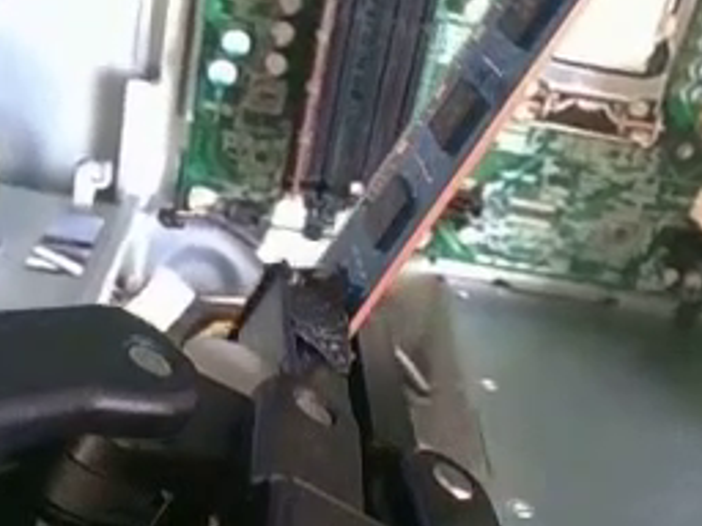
**please estimate depth for the spot at (215, 494)
In centimeters, please.**
11.0 cm

**Between the ram seen at (503, 64) and the spot at (547, 223), what's closest to the camera?**
The ram seen at (503, 64)

**what depth is the spot at (552, 354) at
In centimeters, please.**
33.8 cm

**Determine the distance from the ram seen at (503, 64) to the spot at (83, 343). In centimeters, please.**
7.6 cm

